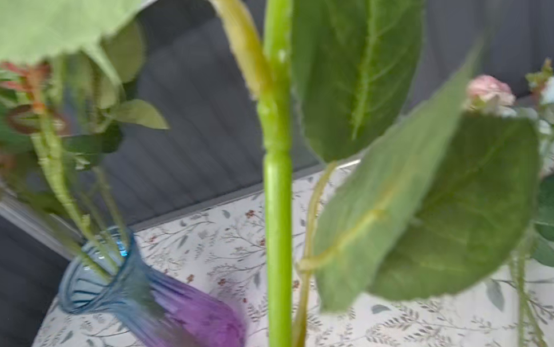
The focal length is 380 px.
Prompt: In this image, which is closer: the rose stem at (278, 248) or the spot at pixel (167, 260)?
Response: The rose stem at (278, 248) is closer.

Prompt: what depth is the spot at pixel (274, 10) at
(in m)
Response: Approximately 0.069 meters.

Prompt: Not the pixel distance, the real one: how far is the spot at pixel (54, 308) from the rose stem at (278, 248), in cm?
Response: Somewhere around 91.5 centimeters.

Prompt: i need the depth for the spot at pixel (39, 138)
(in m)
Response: Looks like 0.256 meters.

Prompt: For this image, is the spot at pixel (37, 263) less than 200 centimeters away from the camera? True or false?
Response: True

